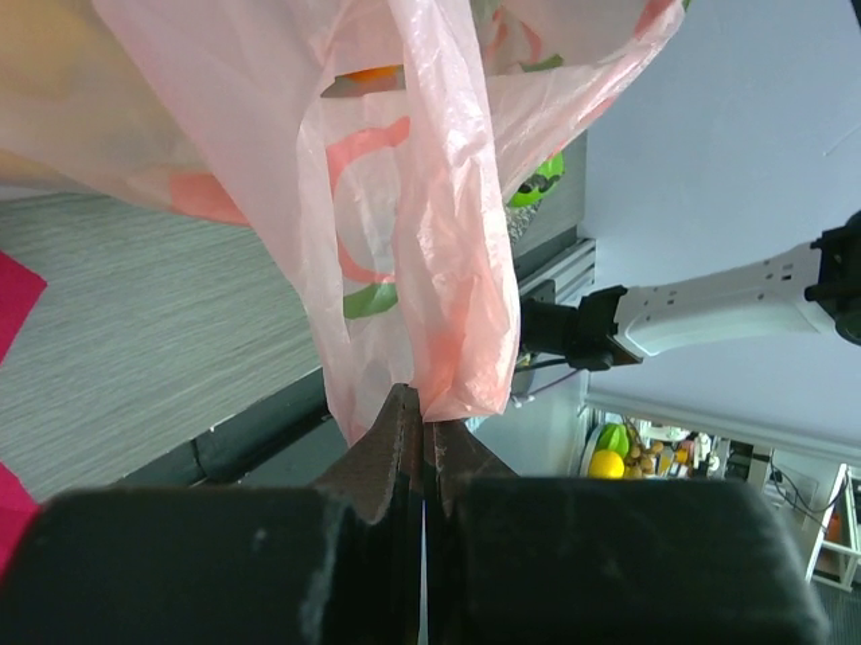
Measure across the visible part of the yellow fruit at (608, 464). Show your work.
True span ≈ 6.3 cm
Opposite edges: (589, 464), (623, 464)
Apparent span = 623 − 589 = 34 px
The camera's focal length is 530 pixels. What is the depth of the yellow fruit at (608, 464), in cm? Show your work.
Depth = focal length × true span ÷ apparent span = 530 × 6.3 ÷ 34 = 98.2 cm
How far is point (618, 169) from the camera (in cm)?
83.7
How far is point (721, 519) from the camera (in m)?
0.033
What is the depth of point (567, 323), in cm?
61.2
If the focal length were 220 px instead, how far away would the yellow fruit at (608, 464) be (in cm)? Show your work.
Depth = focal length × true span ÷ apparent span = 220 × 6.3 ÷ 34 = 40.8 cm
